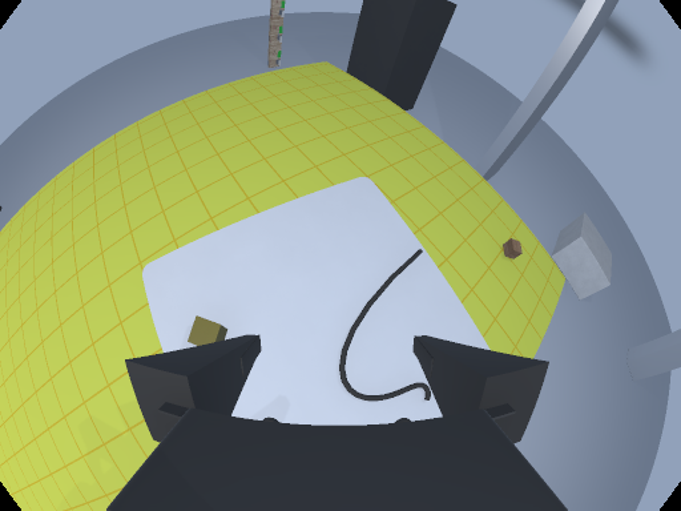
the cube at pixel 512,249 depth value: 12 inches
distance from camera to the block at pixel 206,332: 8 inches
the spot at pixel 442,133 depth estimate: 63 inches
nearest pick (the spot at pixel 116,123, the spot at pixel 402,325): the spot at pixel 402,325
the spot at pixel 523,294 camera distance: 12 inches
